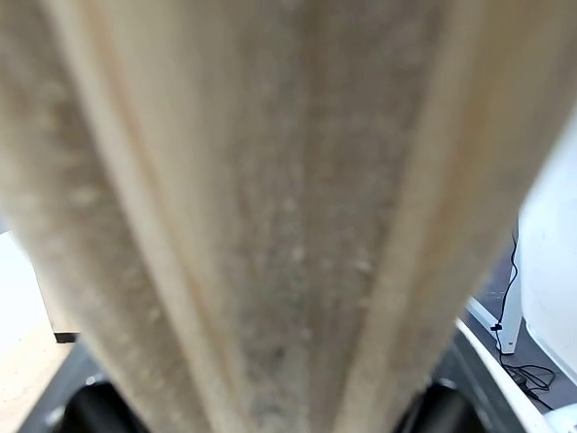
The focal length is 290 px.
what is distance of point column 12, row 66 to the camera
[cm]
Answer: Point column 12, row 66 sits about 3.6 centimetres away.
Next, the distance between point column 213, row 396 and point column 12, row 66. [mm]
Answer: roughly 50 millimetres
